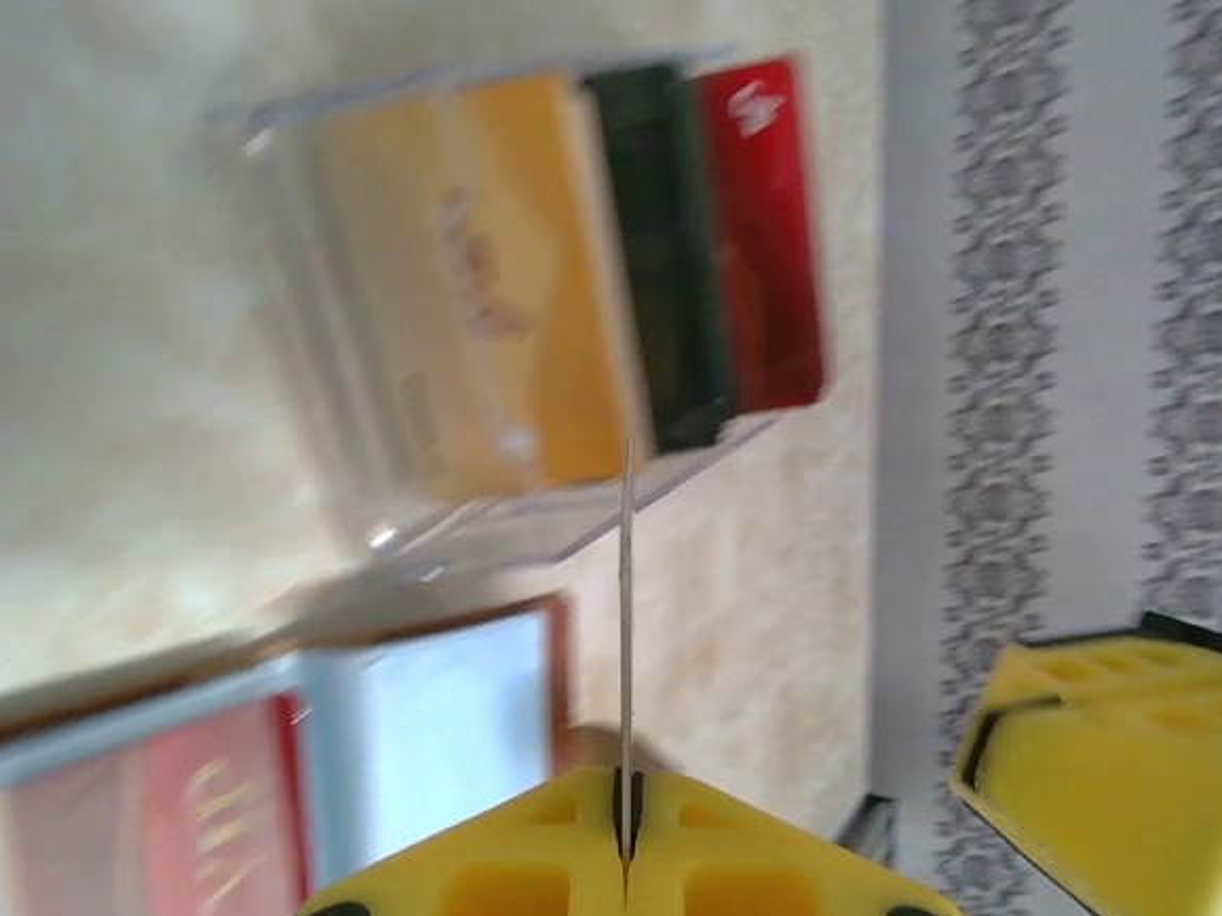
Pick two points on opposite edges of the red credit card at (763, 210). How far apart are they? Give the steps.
Real size ≈ 8.6 cm
Edges: (747, 68), (787, 406)
Size in pixels = √((787 - 747)² + (406 - 68)²) = 340 px
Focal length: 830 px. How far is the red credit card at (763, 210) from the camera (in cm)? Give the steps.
Distance from the camera = focal length · real size / size in pixels = 830 · 8.6 / 340 = 21.0 cm
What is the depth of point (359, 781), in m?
0.18
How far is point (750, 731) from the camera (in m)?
0.41
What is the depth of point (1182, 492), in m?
0.56
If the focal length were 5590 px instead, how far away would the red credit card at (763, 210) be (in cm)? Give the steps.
Distance from the camera = focal length · real size / size in pixels = 5590 · 8.6 / 340 = 141.4 cm
